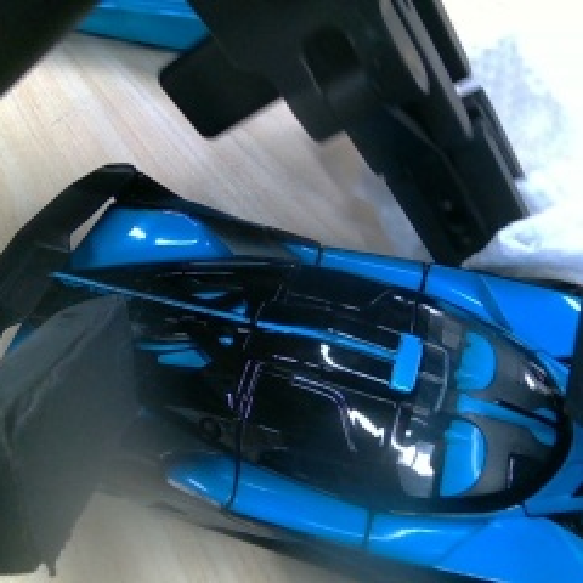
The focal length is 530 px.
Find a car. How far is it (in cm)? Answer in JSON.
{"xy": [353, 428], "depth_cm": 9.1}
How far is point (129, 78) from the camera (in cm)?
20.7
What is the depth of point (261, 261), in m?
0.11
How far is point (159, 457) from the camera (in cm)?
9.6
